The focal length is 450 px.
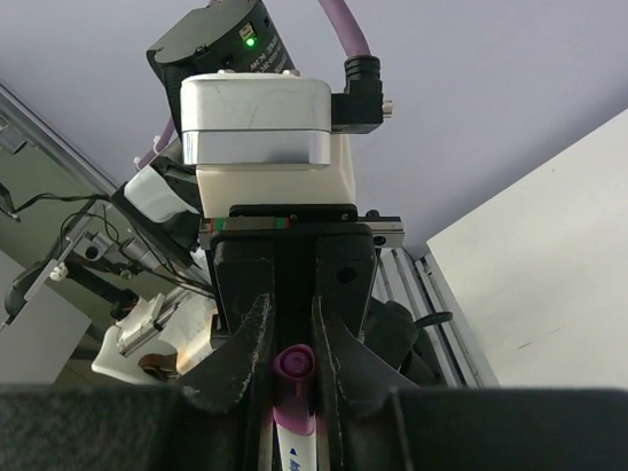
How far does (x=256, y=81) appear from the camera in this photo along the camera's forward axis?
0.118m

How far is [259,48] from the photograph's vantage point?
0.202m

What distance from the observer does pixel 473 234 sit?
0.672m

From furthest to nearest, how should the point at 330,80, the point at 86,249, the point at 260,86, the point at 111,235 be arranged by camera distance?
the point at 86,249, the point at 111,235, the point at 330,80, the point at 260,86

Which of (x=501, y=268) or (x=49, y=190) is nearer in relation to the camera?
(x=501, y=268)

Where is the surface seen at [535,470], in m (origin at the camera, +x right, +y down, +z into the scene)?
(0.015, 0.016, 0.030)

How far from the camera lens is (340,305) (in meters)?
0.166

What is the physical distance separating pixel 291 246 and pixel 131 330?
4.350 feet

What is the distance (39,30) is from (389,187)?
553mm

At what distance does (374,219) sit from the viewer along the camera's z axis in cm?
17.6

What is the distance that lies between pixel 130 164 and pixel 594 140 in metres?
0.689

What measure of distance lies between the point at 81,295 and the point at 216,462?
2.735 metres

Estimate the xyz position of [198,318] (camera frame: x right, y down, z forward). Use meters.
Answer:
(-0.237, 0.169, 0.909)

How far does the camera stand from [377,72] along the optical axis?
0.132 m

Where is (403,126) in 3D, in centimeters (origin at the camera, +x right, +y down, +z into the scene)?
(13.6, -16.5, 69.0)

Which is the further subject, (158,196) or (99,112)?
(99,112)

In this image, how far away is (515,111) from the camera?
2.247ft

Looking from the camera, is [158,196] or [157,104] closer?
[158,196]

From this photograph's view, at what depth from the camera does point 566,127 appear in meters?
0.699

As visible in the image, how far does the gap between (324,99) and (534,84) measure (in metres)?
0.657

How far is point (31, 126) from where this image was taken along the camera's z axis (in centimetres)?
65.1

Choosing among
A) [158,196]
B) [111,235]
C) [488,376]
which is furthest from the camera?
[111,235]

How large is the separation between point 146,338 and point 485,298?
108.0cm
